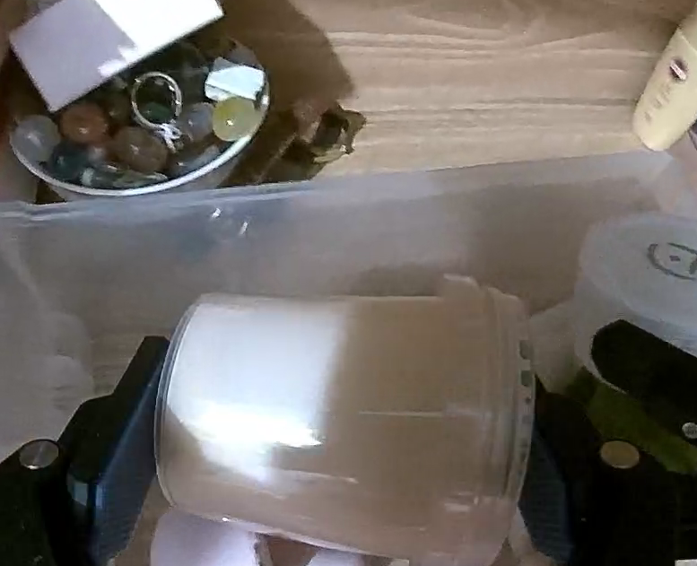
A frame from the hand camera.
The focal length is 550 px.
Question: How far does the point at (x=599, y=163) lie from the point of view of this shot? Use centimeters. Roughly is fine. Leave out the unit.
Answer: 19

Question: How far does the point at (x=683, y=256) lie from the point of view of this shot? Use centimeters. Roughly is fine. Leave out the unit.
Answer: 15

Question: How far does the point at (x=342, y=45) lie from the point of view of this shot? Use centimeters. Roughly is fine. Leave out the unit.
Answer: 26

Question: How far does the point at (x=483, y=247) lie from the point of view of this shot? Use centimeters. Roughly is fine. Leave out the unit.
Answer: 21

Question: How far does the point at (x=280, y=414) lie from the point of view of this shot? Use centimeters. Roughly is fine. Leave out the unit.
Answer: 10

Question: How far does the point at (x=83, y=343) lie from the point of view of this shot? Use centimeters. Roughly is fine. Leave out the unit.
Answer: 19

